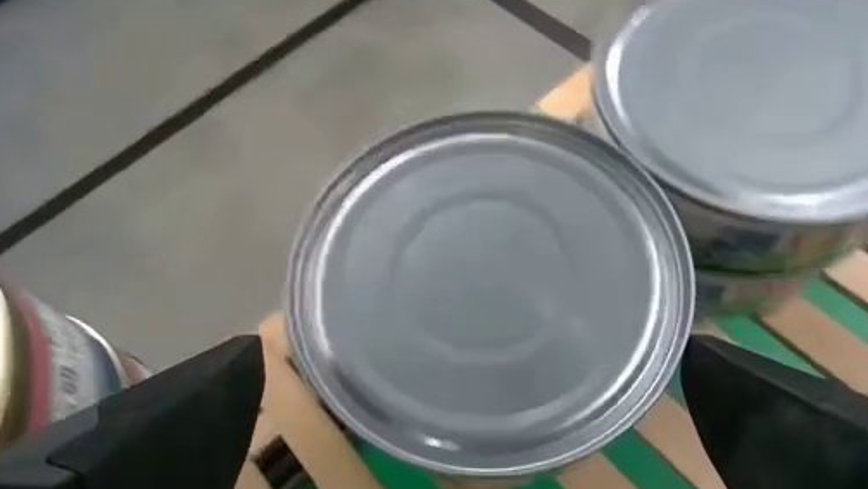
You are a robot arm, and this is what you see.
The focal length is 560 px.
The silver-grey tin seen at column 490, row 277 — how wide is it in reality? Around 0.085 m, I'd say.
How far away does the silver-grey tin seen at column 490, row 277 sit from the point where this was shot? Its depth is about 0.120 m.
